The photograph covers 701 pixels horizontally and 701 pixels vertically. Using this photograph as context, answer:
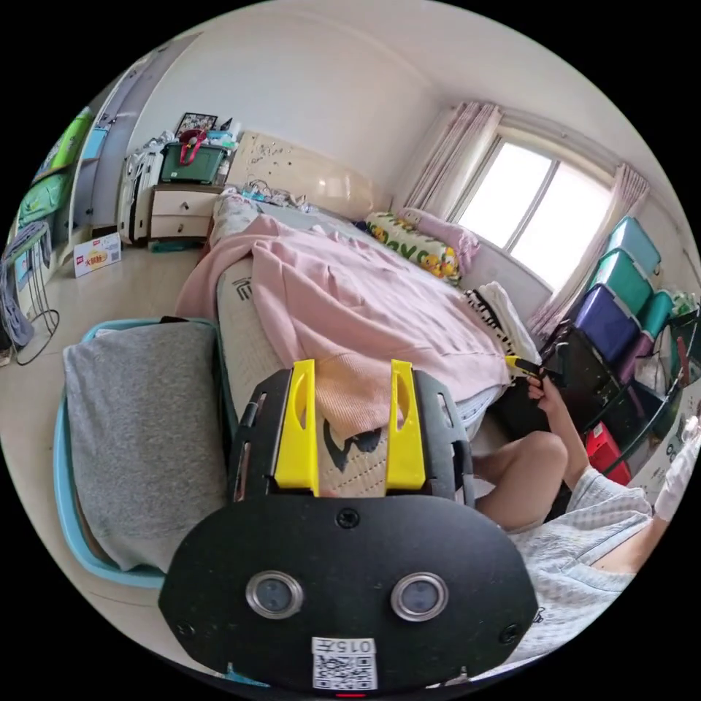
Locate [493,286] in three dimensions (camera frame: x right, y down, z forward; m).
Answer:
(0.564, -0.284, 0.675)

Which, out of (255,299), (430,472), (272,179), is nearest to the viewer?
(430,472)

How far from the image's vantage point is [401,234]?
1.734 m

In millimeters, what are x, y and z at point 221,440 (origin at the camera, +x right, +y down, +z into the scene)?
(-203, 128, 266)

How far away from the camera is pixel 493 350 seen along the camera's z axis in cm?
51.7

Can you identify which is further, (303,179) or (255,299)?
(303,179)

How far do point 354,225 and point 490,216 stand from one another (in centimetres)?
171.0

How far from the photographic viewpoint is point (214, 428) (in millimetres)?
264

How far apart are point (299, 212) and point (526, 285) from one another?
2.209 meters

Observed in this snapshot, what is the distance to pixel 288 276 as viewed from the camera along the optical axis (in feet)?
0.915

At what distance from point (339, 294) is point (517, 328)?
721 millimetres

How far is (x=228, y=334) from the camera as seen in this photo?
0.874 feet

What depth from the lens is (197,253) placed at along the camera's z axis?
1.288 metres

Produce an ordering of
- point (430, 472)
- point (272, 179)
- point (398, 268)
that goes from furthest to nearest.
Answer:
point (272, 179), point (398, 268), point (430, 472)

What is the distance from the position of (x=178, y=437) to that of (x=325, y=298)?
28.8 cm

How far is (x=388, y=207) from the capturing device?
2591mm

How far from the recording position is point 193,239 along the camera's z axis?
48.46 inches

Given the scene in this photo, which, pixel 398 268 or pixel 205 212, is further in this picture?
pixel 205 212

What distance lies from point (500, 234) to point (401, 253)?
1414 millimetres

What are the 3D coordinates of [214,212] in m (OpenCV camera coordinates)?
(-1.037, -1.089, 1.097)

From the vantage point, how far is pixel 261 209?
0.940 metres

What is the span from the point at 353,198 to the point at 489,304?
8.221 ft

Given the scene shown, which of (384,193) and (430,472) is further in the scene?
(384,193)
